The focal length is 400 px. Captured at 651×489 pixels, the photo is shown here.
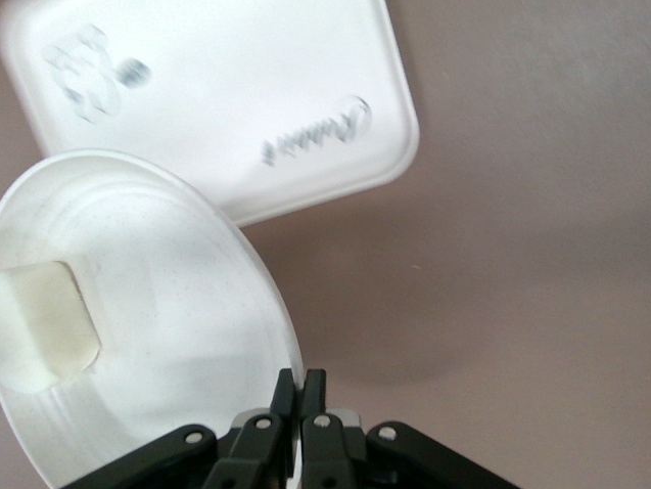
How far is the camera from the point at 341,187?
29.0 cm

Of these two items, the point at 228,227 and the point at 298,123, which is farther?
the point at 298,123

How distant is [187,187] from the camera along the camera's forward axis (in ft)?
0.476

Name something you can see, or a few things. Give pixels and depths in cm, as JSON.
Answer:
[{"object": "plate", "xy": [183, 337], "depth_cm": 17.5}, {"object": "bun", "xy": [44, 326], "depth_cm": 16.7}, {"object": "tray", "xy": [254, 91], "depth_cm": 28.9}]

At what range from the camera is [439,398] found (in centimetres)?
31.4

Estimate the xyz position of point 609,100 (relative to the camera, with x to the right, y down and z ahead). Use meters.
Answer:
(0.172, -0.087, 0.236)

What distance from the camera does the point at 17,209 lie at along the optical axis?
0.161 meters

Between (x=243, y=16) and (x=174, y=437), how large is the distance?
0.894 ft

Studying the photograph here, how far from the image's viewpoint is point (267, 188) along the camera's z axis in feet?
1.003

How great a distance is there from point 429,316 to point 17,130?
0.393 meters

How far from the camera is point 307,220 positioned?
30.7 cm

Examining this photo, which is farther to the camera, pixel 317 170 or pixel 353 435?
pixel 317 170

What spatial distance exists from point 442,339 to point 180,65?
0.287 m

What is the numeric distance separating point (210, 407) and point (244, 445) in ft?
0.272

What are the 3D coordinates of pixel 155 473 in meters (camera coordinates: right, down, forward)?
(-0.041, 0.056, 0.095)

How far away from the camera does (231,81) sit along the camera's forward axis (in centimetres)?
29.1

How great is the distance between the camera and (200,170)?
314mm

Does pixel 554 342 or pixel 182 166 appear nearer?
pixel 554 342
